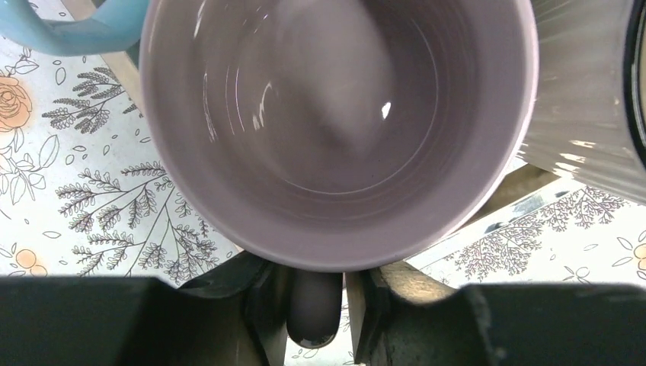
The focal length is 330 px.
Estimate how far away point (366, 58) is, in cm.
11.2
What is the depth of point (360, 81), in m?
0.11
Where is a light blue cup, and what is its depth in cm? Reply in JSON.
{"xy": [106, 33], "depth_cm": 9.1}
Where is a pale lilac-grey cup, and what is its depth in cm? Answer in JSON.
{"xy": [328, 210], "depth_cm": 10.0}
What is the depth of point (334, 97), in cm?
11.6
